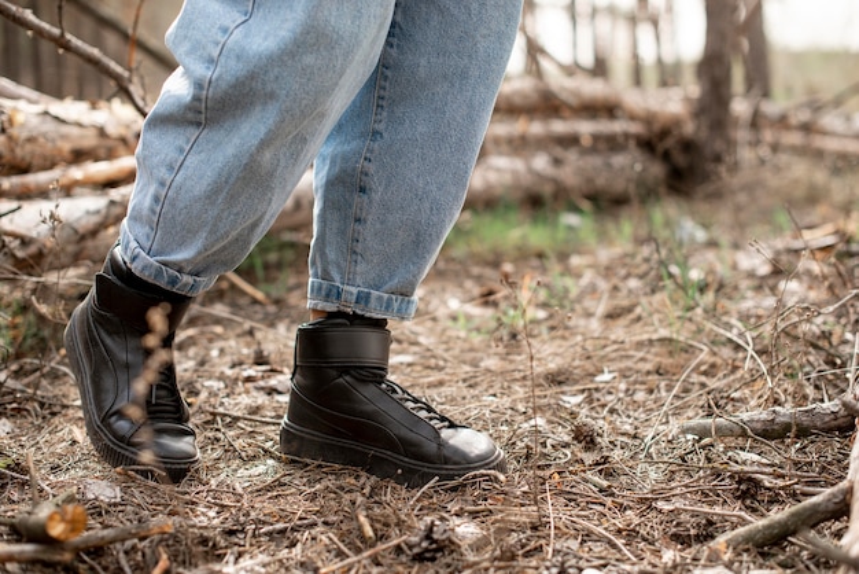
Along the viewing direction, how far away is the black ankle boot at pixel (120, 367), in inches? about 59.0 inches
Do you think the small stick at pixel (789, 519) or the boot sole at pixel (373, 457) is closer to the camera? the small stick
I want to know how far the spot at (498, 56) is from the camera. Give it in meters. about 1.523 meters
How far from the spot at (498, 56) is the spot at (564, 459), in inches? about 21.0 inches
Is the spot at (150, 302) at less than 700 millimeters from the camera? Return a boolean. false
